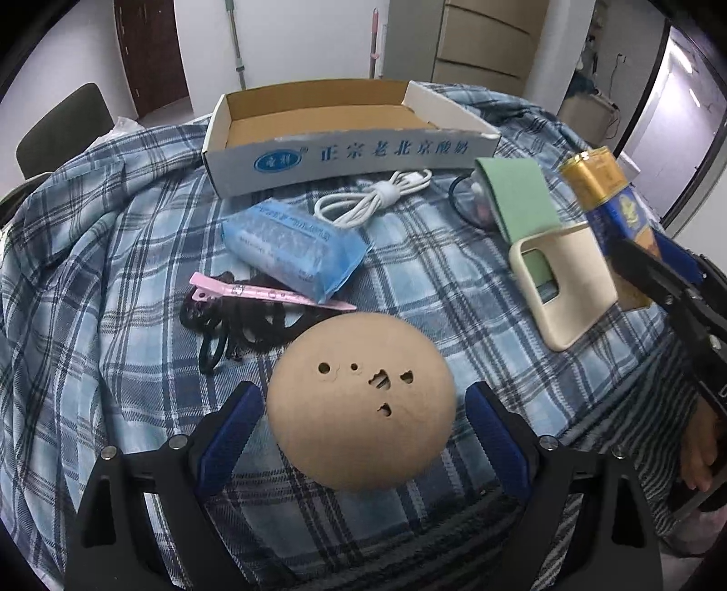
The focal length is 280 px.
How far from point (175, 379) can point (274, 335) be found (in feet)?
0.202

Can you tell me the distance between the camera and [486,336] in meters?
0.142

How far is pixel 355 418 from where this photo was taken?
0.105 metres

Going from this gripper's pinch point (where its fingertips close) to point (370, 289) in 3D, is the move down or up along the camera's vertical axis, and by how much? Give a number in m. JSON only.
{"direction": "up", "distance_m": 0.044}

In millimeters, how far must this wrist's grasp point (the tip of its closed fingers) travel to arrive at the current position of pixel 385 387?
19

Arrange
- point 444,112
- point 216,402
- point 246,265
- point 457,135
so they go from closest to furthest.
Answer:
point 216,402 < point 246,265 < point 457,135 < point 444,112

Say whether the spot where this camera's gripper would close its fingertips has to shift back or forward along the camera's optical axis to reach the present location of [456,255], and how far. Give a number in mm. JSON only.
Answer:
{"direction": "forward", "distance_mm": 33}

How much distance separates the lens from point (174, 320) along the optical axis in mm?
136

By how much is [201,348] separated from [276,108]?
29.0cm

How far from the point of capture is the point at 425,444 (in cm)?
10.1

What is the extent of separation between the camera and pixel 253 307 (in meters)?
0.129

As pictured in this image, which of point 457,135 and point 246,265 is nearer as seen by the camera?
point 246,265

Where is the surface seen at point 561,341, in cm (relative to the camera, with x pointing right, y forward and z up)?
(12.2, 14.0, -2.1)

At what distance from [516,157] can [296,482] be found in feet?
1.162

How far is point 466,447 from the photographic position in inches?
4.46

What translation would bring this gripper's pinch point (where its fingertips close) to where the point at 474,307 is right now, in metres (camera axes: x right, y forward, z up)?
(0.064, 0.020, 0.034)

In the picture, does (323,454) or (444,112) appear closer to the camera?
(323,454)

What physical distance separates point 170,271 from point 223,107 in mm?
196

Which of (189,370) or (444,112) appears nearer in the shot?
(189,370)

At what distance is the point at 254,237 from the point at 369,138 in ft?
0.347

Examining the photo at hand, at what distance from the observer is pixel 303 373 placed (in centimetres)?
11.3

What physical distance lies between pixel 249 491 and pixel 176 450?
0.052 metres

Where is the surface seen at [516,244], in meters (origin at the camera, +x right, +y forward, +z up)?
(0.095, 0.150, 0.039)

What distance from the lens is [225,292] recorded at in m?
0.127

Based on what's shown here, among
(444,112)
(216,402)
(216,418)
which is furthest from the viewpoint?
(444,112)

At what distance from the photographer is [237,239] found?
0.132 meters

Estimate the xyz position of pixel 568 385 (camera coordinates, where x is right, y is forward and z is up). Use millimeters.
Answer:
(122, 128, -46)
